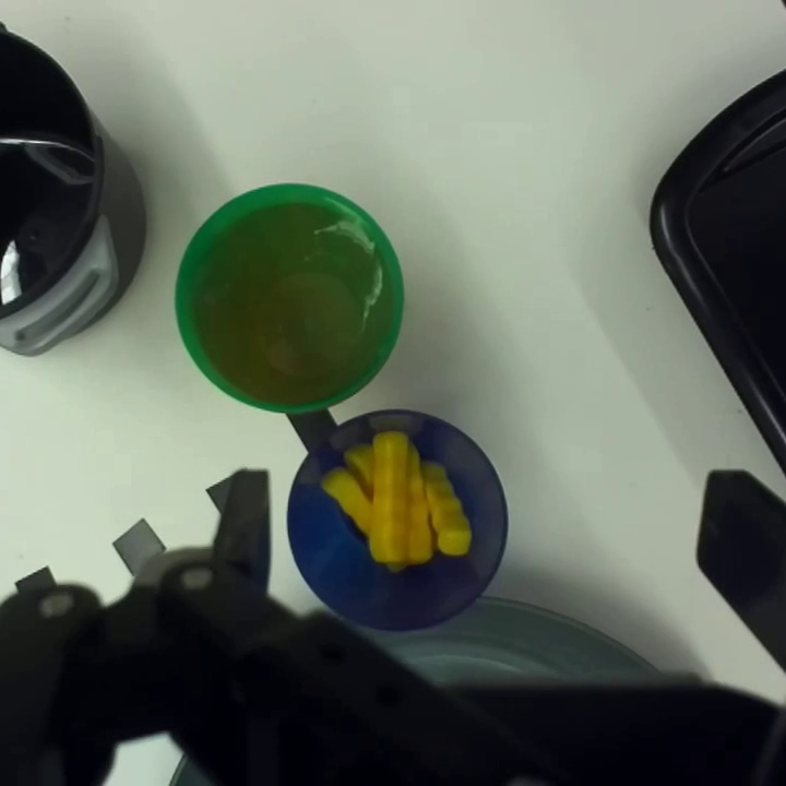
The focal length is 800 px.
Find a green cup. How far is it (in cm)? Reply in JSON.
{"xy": [292, 295], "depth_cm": 35.1}
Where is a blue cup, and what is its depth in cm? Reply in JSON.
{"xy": [379, 594], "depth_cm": 30.2}
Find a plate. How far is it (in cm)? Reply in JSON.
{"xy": [532, 643], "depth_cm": 31.8}
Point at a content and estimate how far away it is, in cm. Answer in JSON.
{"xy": [391, 497], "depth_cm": 30.7}
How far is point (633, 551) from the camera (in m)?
0.346
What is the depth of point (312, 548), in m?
0.310
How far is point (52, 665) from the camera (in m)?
0.096
